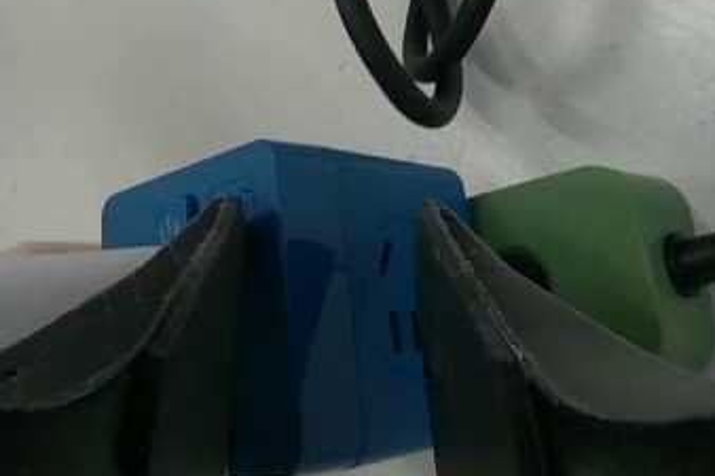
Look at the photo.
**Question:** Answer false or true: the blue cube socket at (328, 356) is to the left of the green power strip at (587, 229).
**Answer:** true

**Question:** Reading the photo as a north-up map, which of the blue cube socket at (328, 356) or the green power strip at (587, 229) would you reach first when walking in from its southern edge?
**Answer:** the blue cube socket

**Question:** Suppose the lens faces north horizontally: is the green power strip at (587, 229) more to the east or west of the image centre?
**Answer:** east

